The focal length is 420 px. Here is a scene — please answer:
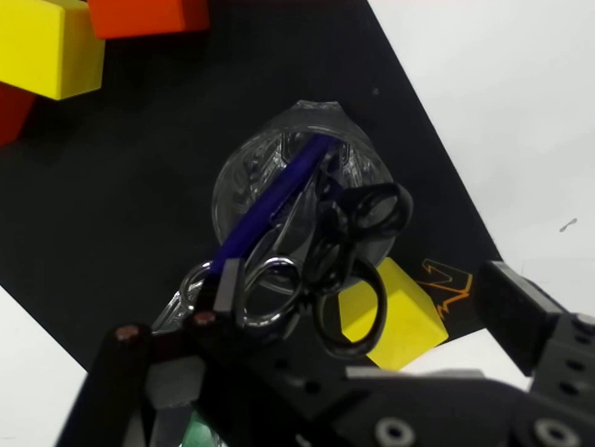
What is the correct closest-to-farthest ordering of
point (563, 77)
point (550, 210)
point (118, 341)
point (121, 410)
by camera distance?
point (121, 410) → point (118, 341) → point (563, 77) → point (550, 210)

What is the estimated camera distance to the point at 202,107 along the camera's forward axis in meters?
0.28

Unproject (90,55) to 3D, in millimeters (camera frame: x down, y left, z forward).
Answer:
(-103, 127, 253)

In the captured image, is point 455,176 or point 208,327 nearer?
point 208,327

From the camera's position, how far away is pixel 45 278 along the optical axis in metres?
0.35

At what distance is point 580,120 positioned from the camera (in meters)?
0.27

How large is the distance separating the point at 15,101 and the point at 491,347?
15.26 inches

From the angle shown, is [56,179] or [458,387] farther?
[56,179]

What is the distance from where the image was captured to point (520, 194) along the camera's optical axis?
0.947ft

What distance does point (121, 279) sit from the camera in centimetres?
34.8

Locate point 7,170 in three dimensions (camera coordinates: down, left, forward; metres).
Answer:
(-0.041, 0.221, 0.313)

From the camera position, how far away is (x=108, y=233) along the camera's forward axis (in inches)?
12.96

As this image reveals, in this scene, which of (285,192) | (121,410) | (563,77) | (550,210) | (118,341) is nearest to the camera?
(121,410)

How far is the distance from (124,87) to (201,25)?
0.07 m

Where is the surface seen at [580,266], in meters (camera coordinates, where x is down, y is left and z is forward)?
(0.030, -0.197, 0.308)

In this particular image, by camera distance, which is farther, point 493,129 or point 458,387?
point 493,129

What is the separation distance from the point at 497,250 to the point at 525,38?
138 millimetres

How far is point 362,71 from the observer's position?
263 mm

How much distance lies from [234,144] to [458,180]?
15.2 centimetres

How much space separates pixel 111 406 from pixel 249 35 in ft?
0.77

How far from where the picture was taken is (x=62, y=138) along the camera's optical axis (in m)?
0.30

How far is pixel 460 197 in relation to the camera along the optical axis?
29.3cm

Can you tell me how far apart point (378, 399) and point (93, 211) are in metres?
0.30
